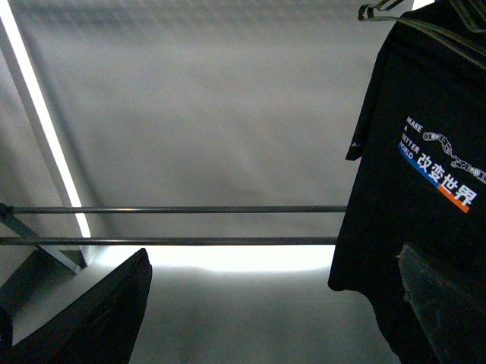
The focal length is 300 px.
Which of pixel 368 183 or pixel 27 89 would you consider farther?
pixel 27 89

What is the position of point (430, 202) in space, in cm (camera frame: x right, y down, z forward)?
(35.7, 3.3, 57.0)

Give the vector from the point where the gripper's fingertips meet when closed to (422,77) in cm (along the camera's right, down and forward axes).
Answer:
(32.2, -22.1, 45.0)

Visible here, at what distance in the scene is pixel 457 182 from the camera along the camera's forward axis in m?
0.503

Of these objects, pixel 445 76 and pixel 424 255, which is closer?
pixel 424 255

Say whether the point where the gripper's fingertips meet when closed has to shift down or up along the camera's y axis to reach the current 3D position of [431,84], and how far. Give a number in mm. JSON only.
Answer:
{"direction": "up", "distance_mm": 202}

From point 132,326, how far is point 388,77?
70.3cm

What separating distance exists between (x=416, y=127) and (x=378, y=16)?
0.727ft

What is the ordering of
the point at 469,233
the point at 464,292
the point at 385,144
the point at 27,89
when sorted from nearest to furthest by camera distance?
the point at 464,292, the point at 469,233, the point at 385,144, the point at 27,89

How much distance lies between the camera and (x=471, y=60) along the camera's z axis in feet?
1.276

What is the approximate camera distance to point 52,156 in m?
1.384

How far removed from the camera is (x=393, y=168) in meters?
0.672

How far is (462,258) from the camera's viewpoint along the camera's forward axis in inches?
19.57

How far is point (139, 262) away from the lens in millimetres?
90

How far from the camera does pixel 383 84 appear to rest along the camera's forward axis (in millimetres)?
657

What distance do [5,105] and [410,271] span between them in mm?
1595

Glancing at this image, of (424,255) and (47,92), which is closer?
(424,255)

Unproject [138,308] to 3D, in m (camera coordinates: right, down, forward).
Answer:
(-0.031, 0.037, 0.089)

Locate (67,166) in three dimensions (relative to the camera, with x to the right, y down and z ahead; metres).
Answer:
(-0.854, -0.093, 1.456)

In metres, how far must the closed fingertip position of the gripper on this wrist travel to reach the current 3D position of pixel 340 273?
0.889

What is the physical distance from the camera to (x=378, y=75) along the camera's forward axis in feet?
2.137

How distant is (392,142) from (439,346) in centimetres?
66.2

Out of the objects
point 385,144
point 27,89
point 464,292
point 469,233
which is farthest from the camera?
point 27,89

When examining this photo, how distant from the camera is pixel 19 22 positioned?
1.130 meters

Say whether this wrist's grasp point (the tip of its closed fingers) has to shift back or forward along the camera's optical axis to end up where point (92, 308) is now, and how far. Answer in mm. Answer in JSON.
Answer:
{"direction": "back", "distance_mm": 30}

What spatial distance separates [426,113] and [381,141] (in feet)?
0.443

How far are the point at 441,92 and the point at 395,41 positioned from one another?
148mm
